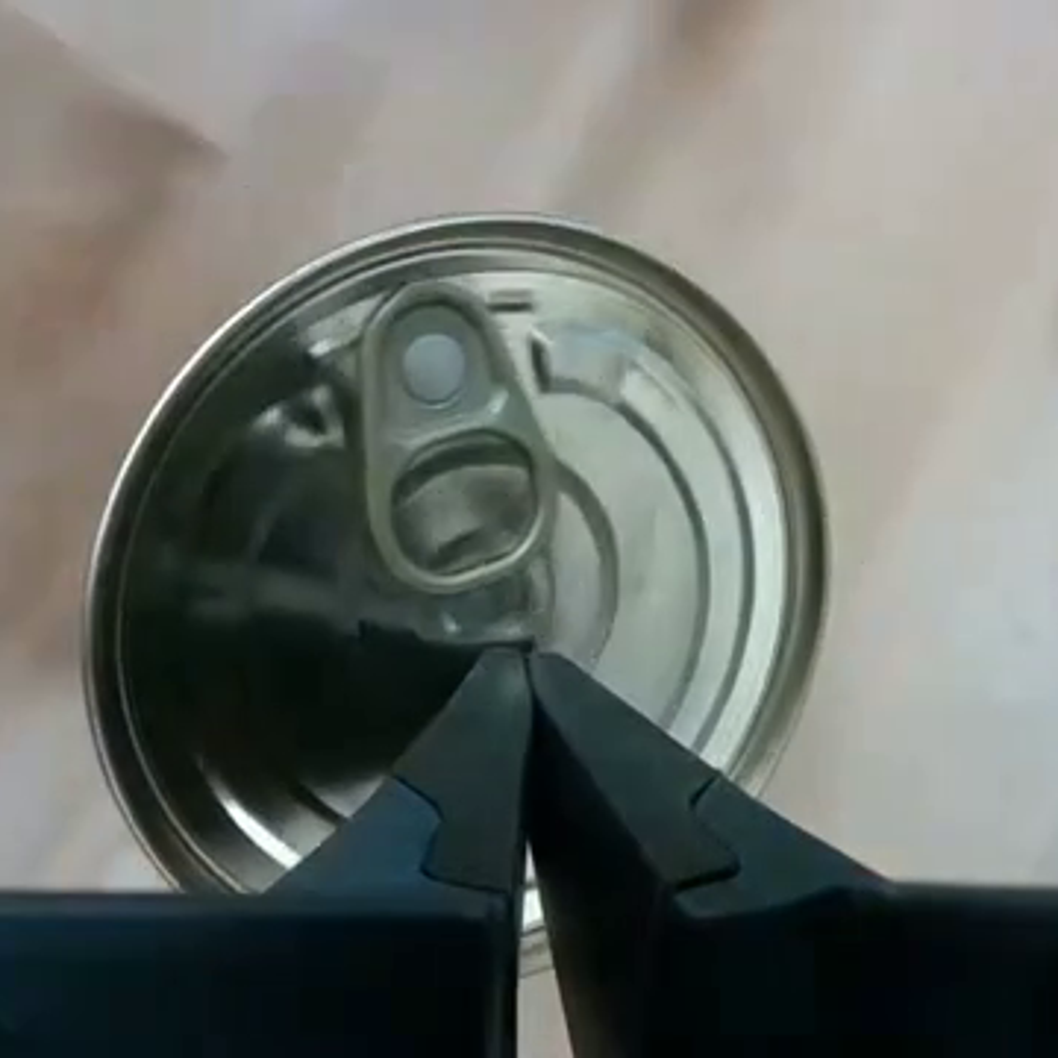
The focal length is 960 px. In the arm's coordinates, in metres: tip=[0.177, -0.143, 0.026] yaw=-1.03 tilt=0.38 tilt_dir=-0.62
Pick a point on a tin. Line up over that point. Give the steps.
Tin: at (451, 589)
Where the gripper would land: (442, 630)
Offset right in the image ≈ 0.001 m
Offset up in the image ≈ 0.005 m
Image right, in the arm's axes = (cos(yaw), sin(yaw)) = (cos(-1.03), sin(-1.03)) = (0.515, -0.857)
Image up, in the arm's axes = (-sin(yaw), cos(yaw)) = (0.857, 0.515)
Move = offset right × image right + offset up × image up = 0.001 × (0.515, -0.857) + 0.005 × (0.857, 0.515) = (0.005, 0.002) m
New position = tip + move = (0.177, -0.143) + (0.005, 0.002) = (0.182, -0.141) m
Distance to move = √(0.005² + 0.002²) = 0.005 m
Lined up already (within 0.02 m)? 0.005 < 0.02, so yes
